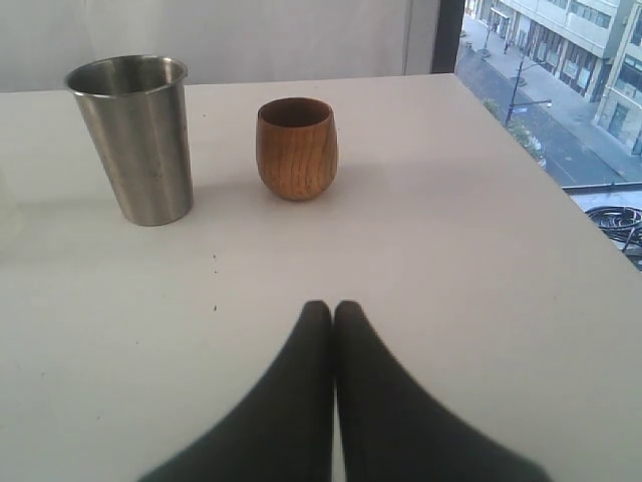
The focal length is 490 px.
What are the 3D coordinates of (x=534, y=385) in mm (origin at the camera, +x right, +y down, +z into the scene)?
(135, 105, 315)

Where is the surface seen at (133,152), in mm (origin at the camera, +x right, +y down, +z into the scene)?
(-146, -53, 390)

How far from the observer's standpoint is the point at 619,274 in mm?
401

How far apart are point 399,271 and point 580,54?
2.088m

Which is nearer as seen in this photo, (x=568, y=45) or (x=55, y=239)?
(x=55, y=239)

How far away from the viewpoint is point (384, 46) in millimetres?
827

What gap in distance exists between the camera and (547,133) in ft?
6.754

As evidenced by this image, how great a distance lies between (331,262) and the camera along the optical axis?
1.342 ft

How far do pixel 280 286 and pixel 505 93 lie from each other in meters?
2.145

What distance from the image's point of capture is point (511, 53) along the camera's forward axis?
2.337m

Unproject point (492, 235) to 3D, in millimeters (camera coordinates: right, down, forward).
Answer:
(153, 14, 442)

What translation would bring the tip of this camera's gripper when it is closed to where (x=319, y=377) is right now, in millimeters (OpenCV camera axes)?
(-2, -7, -37)

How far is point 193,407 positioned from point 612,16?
220.0 cm

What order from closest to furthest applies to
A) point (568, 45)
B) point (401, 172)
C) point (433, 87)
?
point (401, 172), point (433, 87), point (568, 45)

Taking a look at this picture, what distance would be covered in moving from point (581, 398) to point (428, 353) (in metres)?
0.094

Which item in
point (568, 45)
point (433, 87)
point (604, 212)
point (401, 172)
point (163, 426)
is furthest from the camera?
point (568, 45)

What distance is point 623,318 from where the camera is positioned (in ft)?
1.188

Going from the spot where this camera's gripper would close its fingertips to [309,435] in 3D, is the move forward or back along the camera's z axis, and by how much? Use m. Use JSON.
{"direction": "back", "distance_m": 0.054}

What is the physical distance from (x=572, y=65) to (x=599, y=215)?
0.821 m

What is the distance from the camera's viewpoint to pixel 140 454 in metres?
0.275

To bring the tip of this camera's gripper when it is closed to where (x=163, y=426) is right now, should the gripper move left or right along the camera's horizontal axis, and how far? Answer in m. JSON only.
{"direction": "left", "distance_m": 0.092}

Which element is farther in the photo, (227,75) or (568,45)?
(568,45)

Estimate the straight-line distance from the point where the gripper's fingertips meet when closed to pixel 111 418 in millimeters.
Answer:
228

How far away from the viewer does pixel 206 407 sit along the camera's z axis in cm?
29.9

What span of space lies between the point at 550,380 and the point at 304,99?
30.2 cm

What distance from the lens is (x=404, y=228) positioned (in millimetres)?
449
